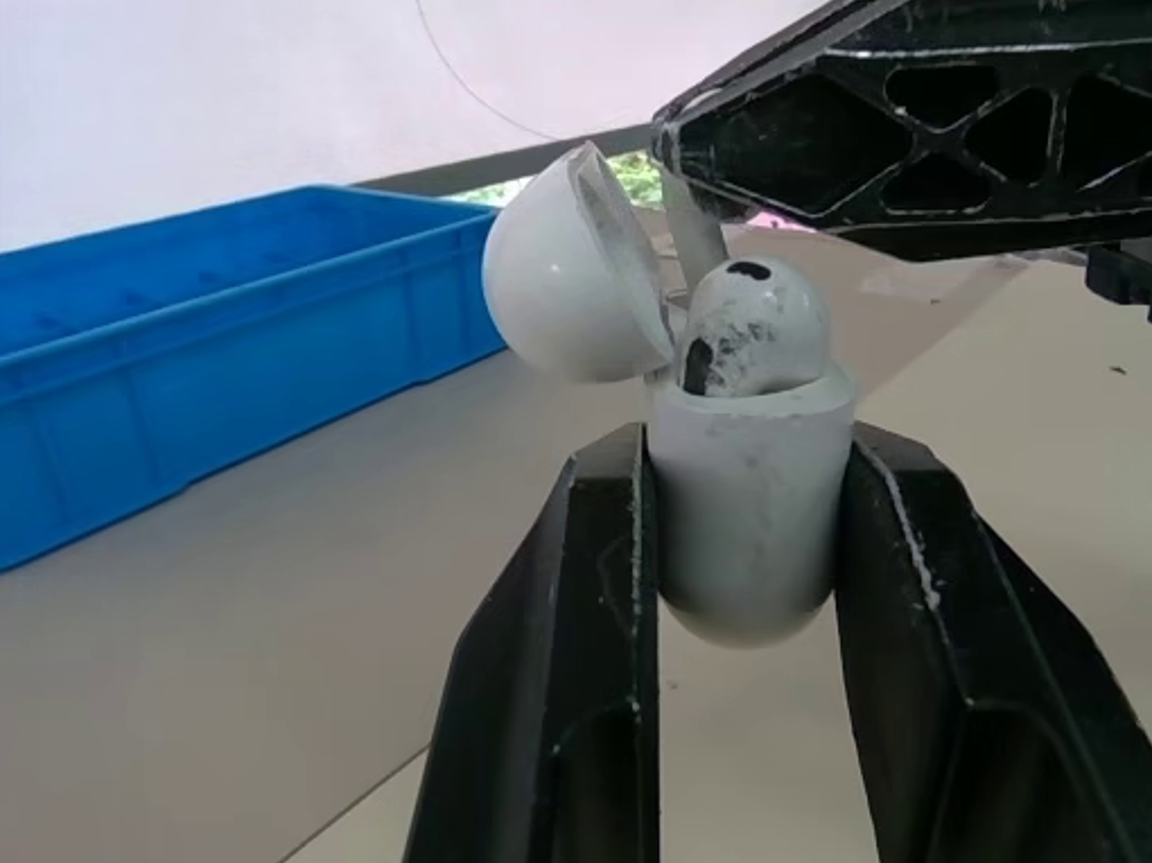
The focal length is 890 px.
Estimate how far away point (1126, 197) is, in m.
0.082
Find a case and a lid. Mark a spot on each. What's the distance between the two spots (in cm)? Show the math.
Case: pixel (748, 509), depth ≈ 7.9 cm
Lid: pixel (574, 269), depth ≈ 7.9 cm
Offset in the image plane ≈ 2.6 cm
Depth offset = 7.9 - 7.9 = 0.0 cm
Straight-line distance = √(offset in the image plane² + depth offset²) = √(2.6² + 0.0²) = 2.6 cm
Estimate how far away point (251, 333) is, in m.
0.401
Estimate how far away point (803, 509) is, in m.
0.080
